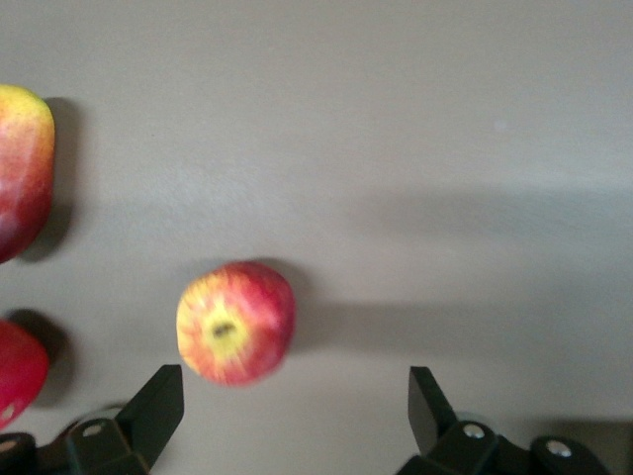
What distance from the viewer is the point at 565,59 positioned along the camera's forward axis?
0.238 metres

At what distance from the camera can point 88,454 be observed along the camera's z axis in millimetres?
94

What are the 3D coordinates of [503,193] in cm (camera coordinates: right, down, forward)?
(12.0, -3.1, 24.8)

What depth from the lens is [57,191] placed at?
0.275 metres

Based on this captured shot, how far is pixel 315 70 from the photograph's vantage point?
0.252 meters

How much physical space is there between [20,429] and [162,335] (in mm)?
142

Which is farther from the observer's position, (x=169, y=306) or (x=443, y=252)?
(x=169, y=306)

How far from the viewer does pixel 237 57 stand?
10.05 inches

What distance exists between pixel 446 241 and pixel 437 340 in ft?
0.222

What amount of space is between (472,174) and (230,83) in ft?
0.562

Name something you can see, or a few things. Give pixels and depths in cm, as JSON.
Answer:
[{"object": "fruit", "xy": [17, 371], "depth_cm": 24.7}, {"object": "mango", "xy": [22, 168], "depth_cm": 23.7}]

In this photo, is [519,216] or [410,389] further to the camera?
[519,216]

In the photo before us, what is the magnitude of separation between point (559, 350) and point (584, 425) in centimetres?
5.4

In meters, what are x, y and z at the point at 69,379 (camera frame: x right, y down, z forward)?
(-0.190, 0.105, 0.288)

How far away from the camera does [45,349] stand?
0.944ft

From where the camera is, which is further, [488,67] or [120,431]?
[488,67]

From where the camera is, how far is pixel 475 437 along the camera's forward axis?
10.0 centimetres

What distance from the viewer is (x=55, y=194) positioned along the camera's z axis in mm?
276
